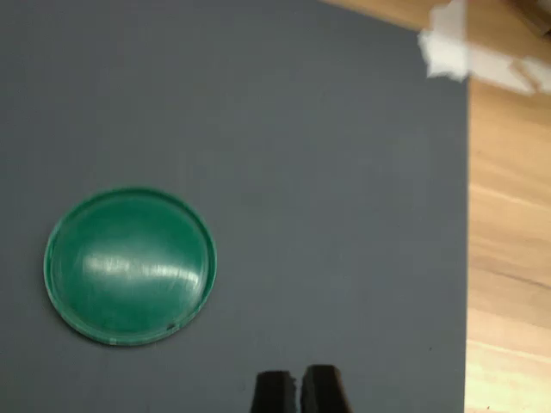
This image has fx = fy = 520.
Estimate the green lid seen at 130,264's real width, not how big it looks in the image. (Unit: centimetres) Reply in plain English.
It's about 9 cm across.
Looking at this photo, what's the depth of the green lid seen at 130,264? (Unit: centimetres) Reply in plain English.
I'd estimate 28 cm.
